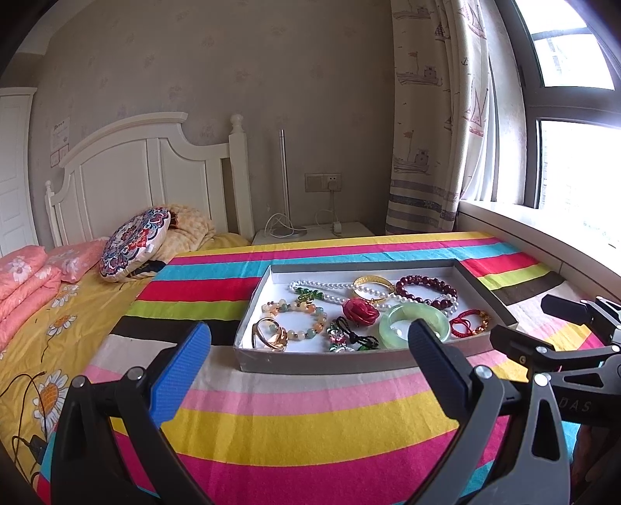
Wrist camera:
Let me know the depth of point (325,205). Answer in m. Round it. 1.13
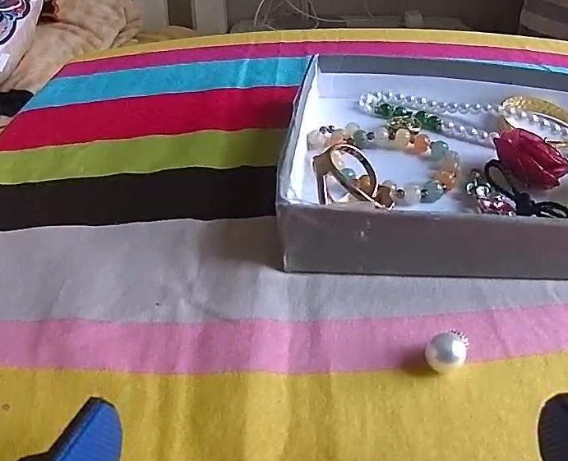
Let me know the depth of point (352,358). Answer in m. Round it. 0.17
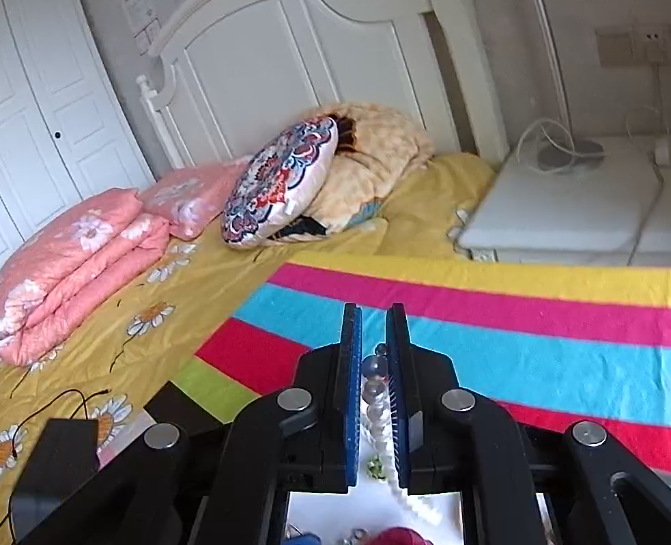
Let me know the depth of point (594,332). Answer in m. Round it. 0.27
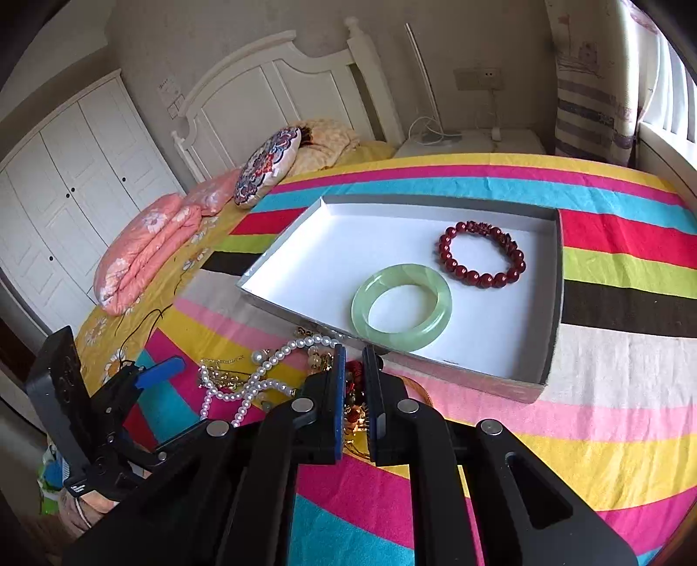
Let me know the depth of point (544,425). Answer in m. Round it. 0.12
